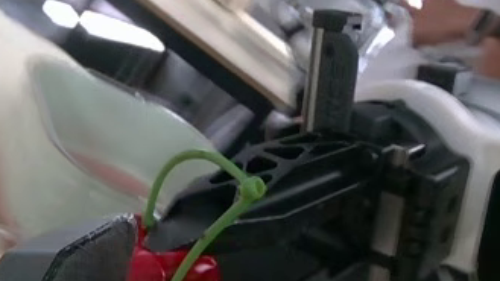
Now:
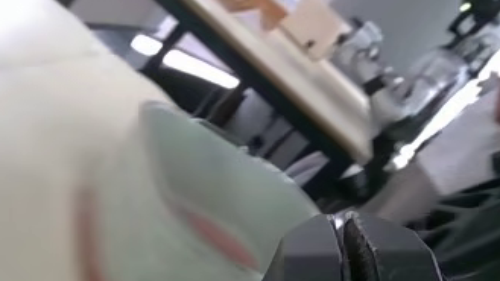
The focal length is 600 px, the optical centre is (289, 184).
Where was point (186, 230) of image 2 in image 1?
[75, 165]
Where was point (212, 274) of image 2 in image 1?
[106, 204]
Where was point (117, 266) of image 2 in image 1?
[18, 207]
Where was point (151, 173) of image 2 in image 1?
[39, 118]
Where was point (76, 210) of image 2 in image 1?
out of view
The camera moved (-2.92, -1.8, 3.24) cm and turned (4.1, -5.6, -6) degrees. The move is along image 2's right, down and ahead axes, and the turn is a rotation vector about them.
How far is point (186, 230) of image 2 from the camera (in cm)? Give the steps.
Same point in image 1: (75, 165)
Lens distortion: small
With the camera's turn undone = (75, 165) rotated by (-4.1, 5.6, 6) degrees = (140, 189)
Disparity in x = 140 - 186 = -46 px
Pixels from centre = 140 - 289 = -149 px
Depth = (focal length * move right - pixels from centre * move ahead) / disparity = (600 * (-2.92) - (-149) * 3.24) / (-46) = (-1752 - (-482.76)) / (-46) = -1269.24 / (-46) = 27.6 cm
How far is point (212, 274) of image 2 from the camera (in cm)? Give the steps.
Same point in image 1: (106, 204)
Lens distortion: small
With the camera's turn undone = (106, 204) rotated by (-4.1, 5.6, 6) degrees = (165, 230)
Disparity in x = 165 - 212 = -47 px
Pixels from centre = 165 - 289 = -124 px
Depth = (focal length * move right - pixels from centre * move ahead) / disparity = (600 * (-2.92) - (-124) * 3.24) / (-47) = (-1752 - (-401.76)) / (-47) = -1350.24 / (-47) = 28.7 cm
